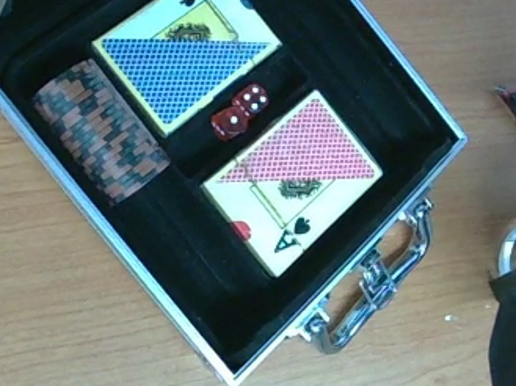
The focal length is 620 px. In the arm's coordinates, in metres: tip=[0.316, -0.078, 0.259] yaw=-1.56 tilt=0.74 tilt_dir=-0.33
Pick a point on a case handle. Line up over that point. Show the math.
Case handle: pixel (381, 280)
Where the gripper would land: (74, 286)
Error right in the image ≈ 0.174 m
Error up in the image ≈ 0.002 m
Image right, in the arm's axes = (cos(yaw), sin(yaw)) = (cos(-1.56), sin(-1.56)) = (0.011, -1.000)
Image up, in the arm's axes = (-sin(yaw), cos(yaw)) = (1.000, 0.011)
Move = error right · image right + error up · image up = 0.174 · (0.011, -1.000) + 0.002 · (1.000, 0.011) = (0.004, -0.174) m
Target = tip + move = (0.316, -0.078) + (0.004, -0.174) = (0.320, -0.252) m
Distance to move = √(0.004² + (-0.174)²) = 0.174 m
Lined up to begin with (within 0.02 m)? 0.174 ≥ 0.02, so no
